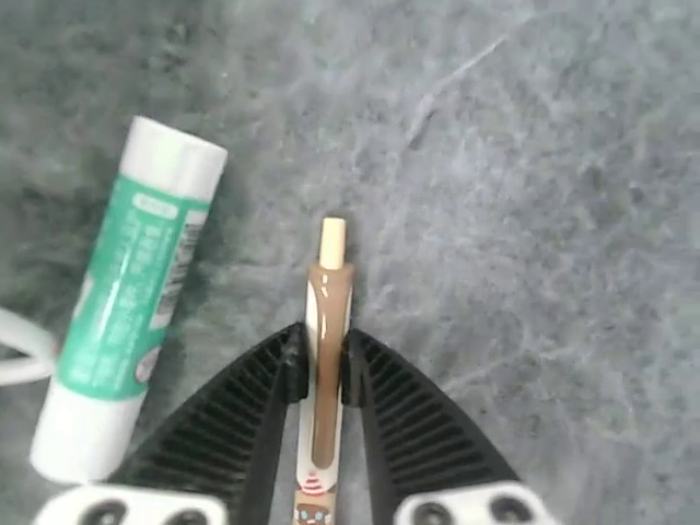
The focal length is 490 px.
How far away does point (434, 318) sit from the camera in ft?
0.417

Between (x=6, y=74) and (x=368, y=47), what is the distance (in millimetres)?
84

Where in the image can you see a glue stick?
(126, 295)

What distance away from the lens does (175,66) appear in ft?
0.377

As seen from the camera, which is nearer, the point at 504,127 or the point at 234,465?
the point at 234,465

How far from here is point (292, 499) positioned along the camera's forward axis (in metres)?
0.127

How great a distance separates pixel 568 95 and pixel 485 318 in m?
0.059

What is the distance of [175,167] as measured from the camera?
0.328ft

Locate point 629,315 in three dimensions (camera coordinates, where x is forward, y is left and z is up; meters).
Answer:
(0.131, -0.071, -0.014)

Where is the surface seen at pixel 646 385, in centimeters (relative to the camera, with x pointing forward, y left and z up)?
(13.5, -7.8, -3.3)

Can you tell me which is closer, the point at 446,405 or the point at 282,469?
the point at 446,405

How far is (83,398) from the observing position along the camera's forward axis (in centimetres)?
10.6

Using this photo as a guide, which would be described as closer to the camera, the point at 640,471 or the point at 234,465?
the point at 234,465

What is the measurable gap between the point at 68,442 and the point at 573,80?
0.145 metres

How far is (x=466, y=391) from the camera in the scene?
0.427ft

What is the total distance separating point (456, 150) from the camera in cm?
12.2

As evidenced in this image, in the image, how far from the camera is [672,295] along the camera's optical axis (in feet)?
0.433

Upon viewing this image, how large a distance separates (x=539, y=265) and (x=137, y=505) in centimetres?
10.2

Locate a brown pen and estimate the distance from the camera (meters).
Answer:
(326, 328), 0.115 meters
